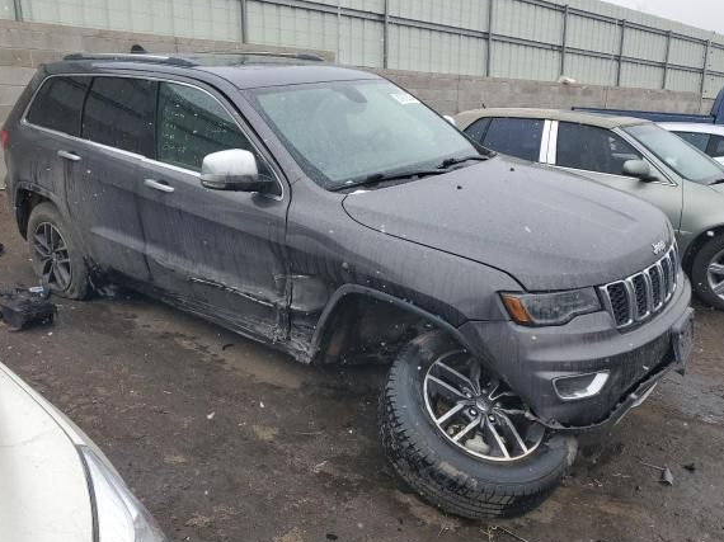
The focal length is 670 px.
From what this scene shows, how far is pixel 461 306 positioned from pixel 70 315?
10.9ft

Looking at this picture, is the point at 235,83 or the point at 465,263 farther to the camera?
the point at 235,83

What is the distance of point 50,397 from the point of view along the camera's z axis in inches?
146

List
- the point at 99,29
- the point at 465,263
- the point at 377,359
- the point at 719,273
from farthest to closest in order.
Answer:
1. the point at 99,29
2. the point at 719,273
3. the point at 377,359
4. the point at 465,263

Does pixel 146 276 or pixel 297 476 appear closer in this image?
pixel 297 476

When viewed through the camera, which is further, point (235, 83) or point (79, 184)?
point (79, 184)

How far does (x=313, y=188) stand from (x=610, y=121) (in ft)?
12.9

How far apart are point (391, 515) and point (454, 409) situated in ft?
1.71

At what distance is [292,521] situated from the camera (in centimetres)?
281

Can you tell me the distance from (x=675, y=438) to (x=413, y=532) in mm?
1645

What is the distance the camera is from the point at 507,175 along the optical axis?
11.9ft

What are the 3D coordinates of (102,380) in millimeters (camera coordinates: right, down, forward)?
(-1536, 646, 3965)

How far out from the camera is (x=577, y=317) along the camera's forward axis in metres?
2.70

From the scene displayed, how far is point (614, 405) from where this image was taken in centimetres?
277

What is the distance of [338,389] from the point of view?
3.94m

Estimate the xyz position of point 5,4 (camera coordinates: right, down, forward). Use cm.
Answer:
(-440, -329, 828)

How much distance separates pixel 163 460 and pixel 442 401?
1.36 m

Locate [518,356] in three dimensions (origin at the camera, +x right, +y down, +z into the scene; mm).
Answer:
(609, 330, 2615)

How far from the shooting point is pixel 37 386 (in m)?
3.84

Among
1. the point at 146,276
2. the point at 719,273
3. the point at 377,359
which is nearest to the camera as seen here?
the point at 377,359

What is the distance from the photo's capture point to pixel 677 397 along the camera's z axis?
158 inches

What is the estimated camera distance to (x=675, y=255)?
3.42 metres

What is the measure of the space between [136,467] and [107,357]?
1.35m
